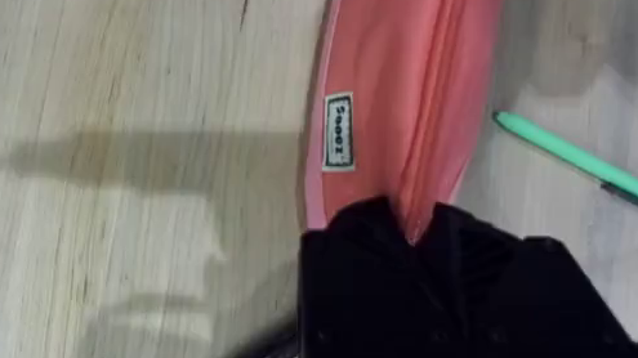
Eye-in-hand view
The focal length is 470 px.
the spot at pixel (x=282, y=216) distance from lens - 0.26 metres
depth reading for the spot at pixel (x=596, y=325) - 0.11 metres
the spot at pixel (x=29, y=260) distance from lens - 0.23 metres
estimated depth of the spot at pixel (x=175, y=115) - 0.25 metres
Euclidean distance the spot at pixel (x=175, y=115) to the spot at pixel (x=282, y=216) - 0.08 metres
